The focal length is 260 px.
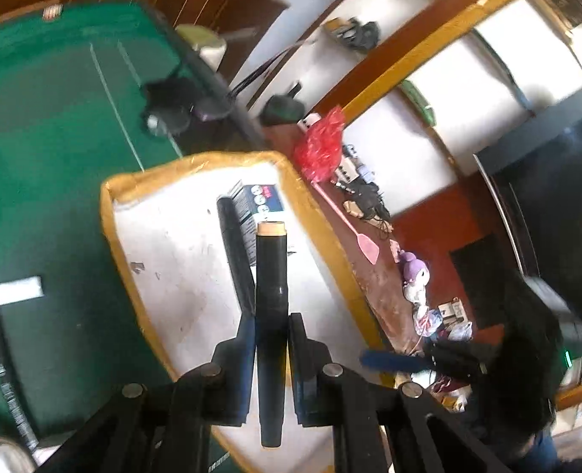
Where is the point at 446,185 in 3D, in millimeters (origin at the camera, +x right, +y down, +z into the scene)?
(716, -241, 1037)

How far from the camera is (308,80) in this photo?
1194mm

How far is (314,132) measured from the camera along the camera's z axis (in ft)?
3.102

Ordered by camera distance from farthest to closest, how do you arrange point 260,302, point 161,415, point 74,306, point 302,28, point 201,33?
point 302,28
point 201,33
point 74,306
point 260,302
point 161,415

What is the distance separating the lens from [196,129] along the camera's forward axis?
25.1 cm

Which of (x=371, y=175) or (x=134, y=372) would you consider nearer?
(x=134, y=372)

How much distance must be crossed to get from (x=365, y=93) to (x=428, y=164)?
0.423 meters

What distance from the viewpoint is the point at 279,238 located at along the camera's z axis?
0.098 m

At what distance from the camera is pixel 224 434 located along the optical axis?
15.3 cm

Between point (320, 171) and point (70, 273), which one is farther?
point (320, 171)

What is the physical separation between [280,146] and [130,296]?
3.166 feet

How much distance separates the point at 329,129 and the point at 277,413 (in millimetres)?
962

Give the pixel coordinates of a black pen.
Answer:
(9, 379)

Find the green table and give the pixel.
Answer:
[40, 103]

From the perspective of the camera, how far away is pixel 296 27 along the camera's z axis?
1.102 metres

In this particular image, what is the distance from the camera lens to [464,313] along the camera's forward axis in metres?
1.157

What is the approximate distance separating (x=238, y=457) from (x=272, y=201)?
0.666ft

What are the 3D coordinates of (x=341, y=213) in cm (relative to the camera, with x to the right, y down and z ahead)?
(20.5, -9.5, 105.3)

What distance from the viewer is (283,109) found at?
1.218 metres
